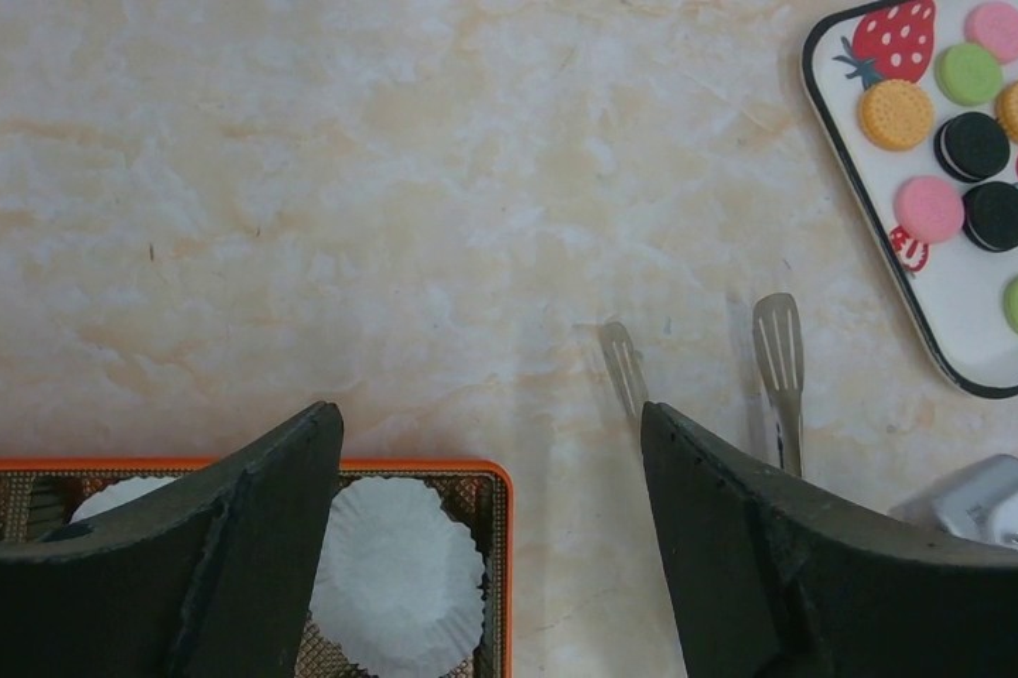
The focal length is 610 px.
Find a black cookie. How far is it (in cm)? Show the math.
Pixel: (997, 229)
Endpoints: (997, 182), (1000, 251)
Size in the image = sqrt((1000 - 997)^2 + (251 - 182)^2) = 69 px
Physical size ≈ 4.6 cm
Distance = focal length * physical size / size in the image = 610 * 4.6 / 69 = 40.7 cm
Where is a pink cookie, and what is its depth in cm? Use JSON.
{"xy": [931, 212], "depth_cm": 39.0}
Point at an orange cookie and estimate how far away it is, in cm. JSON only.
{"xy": [897, 106], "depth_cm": 39.5}
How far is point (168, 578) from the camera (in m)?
0.071
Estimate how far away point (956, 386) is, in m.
0.366
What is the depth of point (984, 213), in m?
0.391
